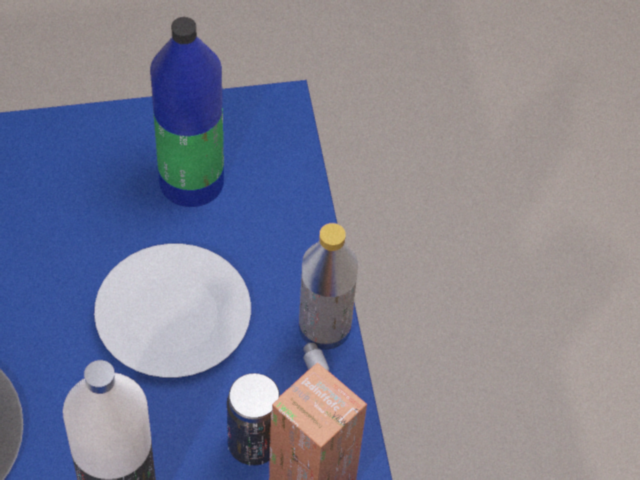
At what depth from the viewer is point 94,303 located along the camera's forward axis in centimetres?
193.7

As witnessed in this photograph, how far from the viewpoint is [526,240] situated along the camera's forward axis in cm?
286.2

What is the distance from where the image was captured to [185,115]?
186.2 cm

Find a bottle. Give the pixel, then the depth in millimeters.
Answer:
(188, 117), 1866 millimeters

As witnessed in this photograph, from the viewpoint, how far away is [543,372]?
106.52 inches

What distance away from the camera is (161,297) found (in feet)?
6.369

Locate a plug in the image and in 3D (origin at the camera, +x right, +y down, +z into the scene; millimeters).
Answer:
[314, 356], at (-7, 144, 1879)

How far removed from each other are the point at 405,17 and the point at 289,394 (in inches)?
65.22

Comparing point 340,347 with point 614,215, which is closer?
point 340,347

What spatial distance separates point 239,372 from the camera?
1890 mm

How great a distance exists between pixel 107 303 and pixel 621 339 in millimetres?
1167

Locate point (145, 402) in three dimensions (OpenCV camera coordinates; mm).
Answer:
(-184, 171, 1599)

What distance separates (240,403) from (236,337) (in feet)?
0.611

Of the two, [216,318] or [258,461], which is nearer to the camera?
[258,461]

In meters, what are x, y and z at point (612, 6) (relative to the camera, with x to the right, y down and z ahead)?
(0.618, -0.493, 3.203)

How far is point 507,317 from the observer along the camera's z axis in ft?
9.075

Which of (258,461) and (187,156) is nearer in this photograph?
(258,461)

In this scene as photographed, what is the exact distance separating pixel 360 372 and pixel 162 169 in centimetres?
37.4

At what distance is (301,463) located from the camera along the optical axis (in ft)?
5.529
